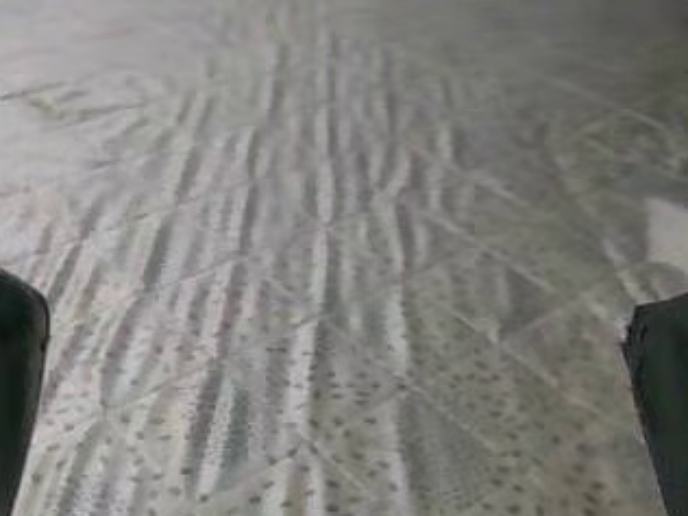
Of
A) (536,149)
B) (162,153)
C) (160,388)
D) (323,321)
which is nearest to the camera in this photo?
(160,388)

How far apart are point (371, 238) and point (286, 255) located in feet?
0.281

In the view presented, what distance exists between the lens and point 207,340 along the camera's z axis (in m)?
0.677

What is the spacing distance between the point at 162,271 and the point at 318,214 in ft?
0.560

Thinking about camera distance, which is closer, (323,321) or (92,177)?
(323,321)

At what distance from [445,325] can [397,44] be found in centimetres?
56.3

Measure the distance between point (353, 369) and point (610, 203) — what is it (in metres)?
0.382

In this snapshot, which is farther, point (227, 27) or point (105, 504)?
point (227, 27)

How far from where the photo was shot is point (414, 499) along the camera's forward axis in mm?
579

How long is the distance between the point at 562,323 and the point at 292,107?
1.355 feet

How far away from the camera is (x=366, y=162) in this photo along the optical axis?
0.928 m

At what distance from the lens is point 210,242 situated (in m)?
0.781

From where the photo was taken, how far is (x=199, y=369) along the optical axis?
25.57 inches

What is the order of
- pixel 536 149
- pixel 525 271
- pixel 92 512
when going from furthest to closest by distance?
pixel 536 149 > pixel 525 271 > pixel 92 512

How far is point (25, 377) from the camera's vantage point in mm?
91

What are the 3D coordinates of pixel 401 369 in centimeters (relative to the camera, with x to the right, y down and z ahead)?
(4.3, 8.4, 67.9)

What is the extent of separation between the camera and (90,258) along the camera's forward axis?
743mm

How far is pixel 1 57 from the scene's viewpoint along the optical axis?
1035 mm

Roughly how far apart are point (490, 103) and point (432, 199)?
0.791 ft

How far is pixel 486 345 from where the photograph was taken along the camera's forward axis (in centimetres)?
71.7

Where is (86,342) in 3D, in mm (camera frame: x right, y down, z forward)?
(-195, 64, 658)

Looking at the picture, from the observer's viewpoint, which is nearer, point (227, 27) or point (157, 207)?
point (157, 207)

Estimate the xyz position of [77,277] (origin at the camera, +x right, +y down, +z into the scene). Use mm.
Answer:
(-220, 16, 720)
